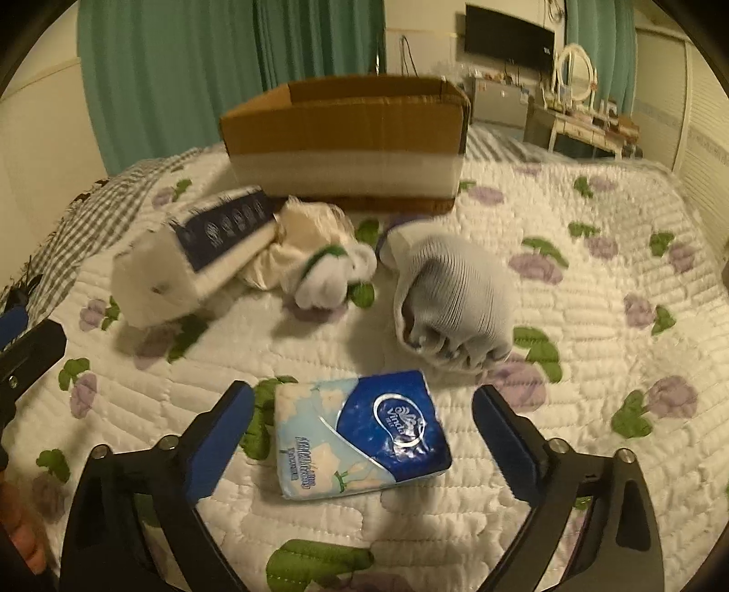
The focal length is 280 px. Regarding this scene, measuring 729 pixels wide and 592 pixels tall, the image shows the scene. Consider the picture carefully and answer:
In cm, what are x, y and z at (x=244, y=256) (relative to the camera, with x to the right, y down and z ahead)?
(-7.7, -3.2, 16.9)

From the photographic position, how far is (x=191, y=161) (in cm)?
34.1

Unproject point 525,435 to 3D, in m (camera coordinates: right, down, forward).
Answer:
(0.050, 0.040, 0.070)

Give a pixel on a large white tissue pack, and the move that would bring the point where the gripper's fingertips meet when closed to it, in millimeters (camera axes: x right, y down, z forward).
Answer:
(196, 264), offset (-86, -57, -5)

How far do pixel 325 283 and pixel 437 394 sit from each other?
0.285 ft

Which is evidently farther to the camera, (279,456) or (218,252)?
(218,252)

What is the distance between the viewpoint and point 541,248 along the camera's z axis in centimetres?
22.0

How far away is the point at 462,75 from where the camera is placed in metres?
1.275

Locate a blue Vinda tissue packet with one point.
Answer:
[362,433]

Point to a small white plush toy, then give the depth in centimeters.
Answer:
[328,278], 15.4 centimeters

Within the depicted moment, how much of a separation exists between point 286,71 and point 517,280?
225.7 cm

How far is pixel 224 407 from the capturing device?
0.084 metres

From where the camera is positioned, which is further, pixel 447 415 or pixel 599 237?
pixel 599 237

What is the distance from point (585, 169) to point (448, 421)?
40.4 centimetres

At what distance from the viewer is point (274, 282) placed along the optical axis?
0.201 meters

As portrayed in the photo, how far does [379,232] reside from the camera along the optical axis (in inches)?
9.58

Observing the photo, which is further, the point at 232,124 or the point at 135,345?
the point at 232,124

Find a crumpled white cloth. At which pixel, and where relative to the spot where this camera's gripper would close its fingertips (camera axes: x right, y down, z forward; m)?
[310,228], offset (-0.040, -0.093, 0.068)

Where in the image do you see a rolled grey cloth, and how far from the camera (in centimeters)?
(451,301), 12.1 centimeters

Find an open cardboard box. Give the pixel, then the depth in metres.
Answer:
(346,141), 0.198 metres

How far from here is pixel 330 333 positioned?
6.49 inches

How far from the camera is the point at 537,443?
65 mm

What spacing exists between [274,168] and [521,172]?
1.017ft
